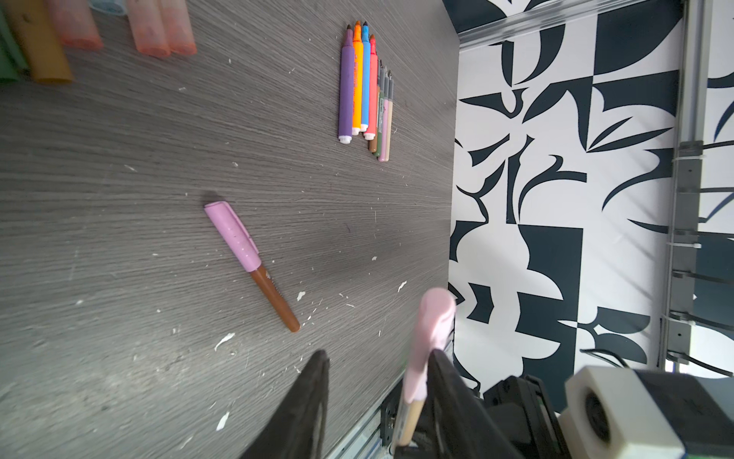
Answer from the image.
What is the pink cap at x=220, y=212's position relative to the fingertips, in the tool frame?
4.3 inches left, 0.4 inches up, 4.1 inches forward
